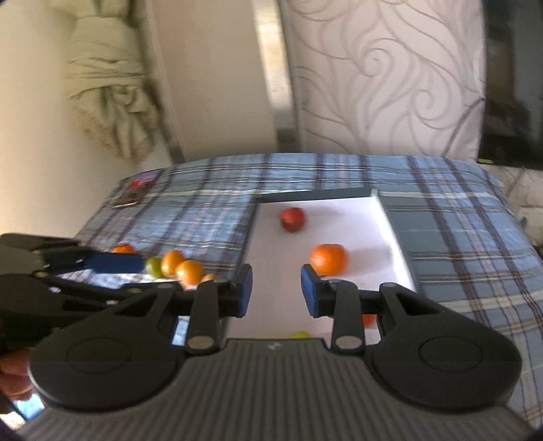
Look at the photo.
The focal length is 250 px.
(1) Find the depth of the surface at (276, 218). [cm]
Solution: Its depth is about 35.9 centimeters.
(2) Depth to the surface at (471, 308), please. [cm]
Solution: The surface at (471, 308) sits about 18.8 centimeters away.
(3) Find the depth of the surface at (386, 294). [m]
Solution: I'd say 0.078 meters.
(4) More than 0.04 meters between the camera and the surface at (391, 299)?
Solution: Yes.
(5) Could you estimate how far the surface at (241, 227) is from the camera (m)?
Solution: Its depth is about 0.372 meters.
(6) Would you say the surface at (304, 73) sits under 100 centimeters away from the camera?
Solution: Yes.
